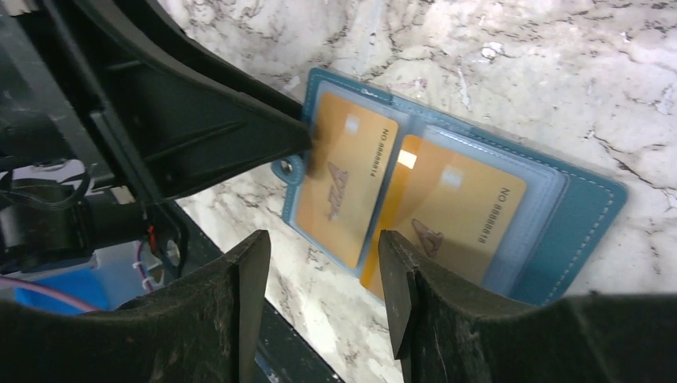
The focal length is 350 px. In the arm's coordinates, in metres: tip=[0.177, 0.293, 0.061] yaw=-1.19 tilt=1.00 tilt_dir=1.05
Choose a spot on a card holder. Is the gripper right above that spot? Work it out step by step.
Card holder: pixel (405, 171)
Going straight down, the gripper lands at: (380, 220)
Gap right in the picture ≈ 0.014 m
Gap up in the picture ≈ 0.025 m
Picture right, in the arm's axes = (cos(yaw), sin(yaw)) = (cos(-1.19), sin(-1.19)) = (0.372, -0.928)
Picture up, in the arm's axes = (-sin(yaw), cos(yaw)) = (0.928, 0.372)
Move = gap right · picture right + gap up · picture up = 0.014 · (0.372, -0.928) + 0.025 · (0.928, 0.372) = (0.028, -0.004) m
Goal = tip + move = (0.177, 0.293) + (0.028, -0.004) = (0.205, 0.289) m
Length of the move = √(0.028² + (-0.004)²) = 0.028 m
Lined up (within 0.02 m)? 0.028 ≥ 0.02, so no
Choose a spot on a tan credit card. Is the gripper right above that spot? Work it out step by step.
Tan credit card: pixel (354, 140)
Going straight down, the gripper lands at: (380, 220)
Gap right in the picture ≈ -0.017 m
Gap up in the picture ≈ 0.040 m
Picture right, in the arm's axes = (cos(yaw), sin(yaw)) = (cos(-1.19), sin(-1.19)) = (0.372, -0.928)
Picture up, in the arm's axes = (-sin(yaw), cos(yaw)) = (0.928, 0.372)
Move = gap right · picture right + gap up · picture up = -0.017 · (0.372, -0.928) + 0.040 · (0.928, 0.372) = (0.031, 0.031) m
Goal = tip + move = (0.177, 0.293) + (0.031, 0.031) = (0.208, 0.324) m
Length of the move = √(0.031² + 0.031²) = 0.044 m
Lined up (within 0.02 m)? 0.044 ≥ 0.02, so no
